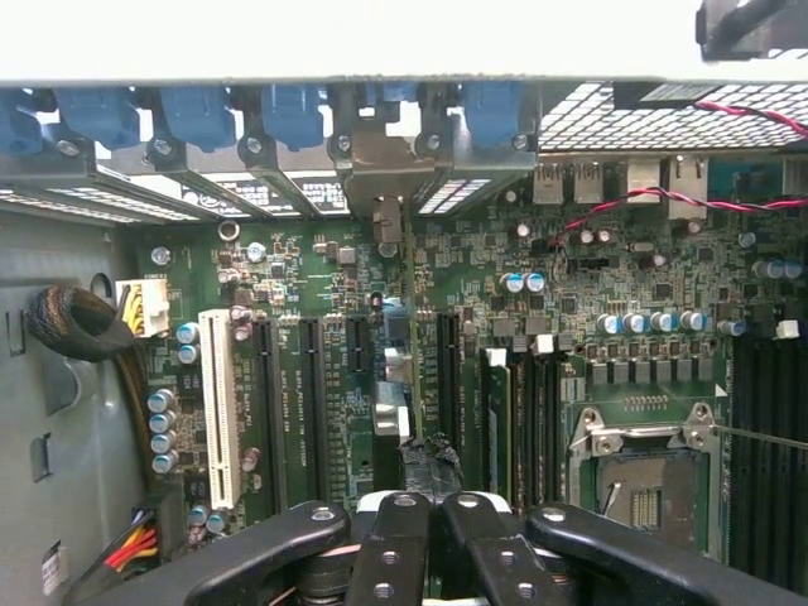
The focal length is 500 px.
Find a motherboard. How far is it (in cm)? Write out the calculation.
Location: (562, 354)
Opposite edges: (149, 353), (731, 373)
Span in the image = sqrt((731 - 149)^2 + (373 - 353)^2) = 582 px
Physical span: about 27.2 cm
Distance = focal length * physical span / span in the image = 500 * 27.2 / 582 = 23.4 cm
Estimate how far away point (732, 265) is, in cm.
23.4
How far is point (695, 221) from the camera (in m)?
0.225
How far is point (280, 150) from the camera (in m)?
0.114
